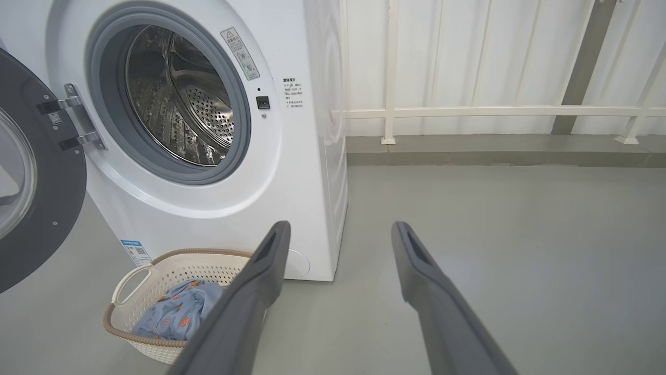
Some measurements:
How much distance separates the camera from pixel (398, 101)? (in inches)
48 in

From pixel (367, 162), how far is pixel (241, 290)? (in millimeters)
1191 mm

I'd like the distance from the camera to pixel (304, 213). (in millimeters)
525 mm

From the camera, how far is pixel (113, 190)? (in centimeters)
57 cm

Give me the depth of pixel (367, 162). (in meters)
1.24 m

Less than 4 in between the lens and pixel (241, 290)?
yes

